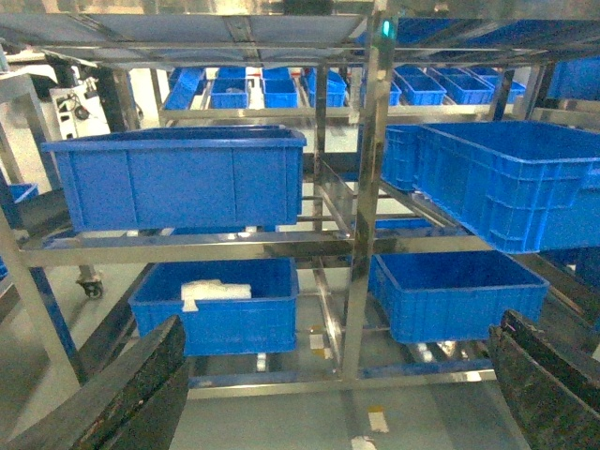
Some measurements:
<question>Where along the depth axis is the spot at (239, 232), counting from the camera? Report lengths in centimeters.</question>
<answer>roughly 75.4 cm</answer>
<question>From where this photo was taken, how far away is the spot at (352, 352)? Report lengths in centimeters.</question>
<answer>roughly 89.6 cm</answer>
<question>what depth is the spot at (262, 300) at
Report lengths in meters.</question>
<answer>roughly 0.961 m</answer>
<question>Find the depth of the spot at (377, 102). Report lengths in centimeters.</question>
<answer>roughly 62.4 cm</answer>
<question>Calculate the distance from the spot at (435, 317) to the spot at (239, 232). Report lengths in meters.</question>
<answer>roughly 0.601 m</answer>
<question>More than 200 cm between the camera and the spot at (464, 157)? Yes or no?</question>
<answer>no</answer>
